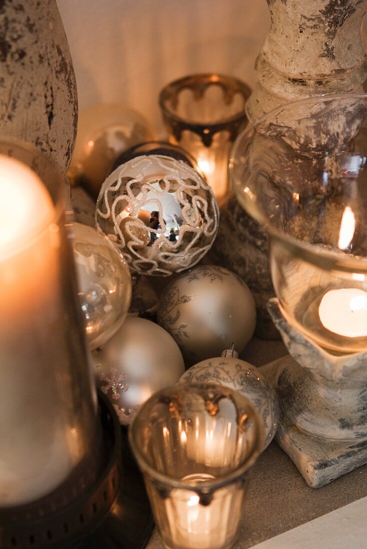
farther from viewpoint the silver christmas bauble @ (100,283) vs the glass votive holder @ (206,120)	the glass votive holder
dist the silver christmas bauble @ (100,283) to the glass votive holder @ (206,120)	12 in
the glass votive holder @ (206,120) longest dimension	4 in
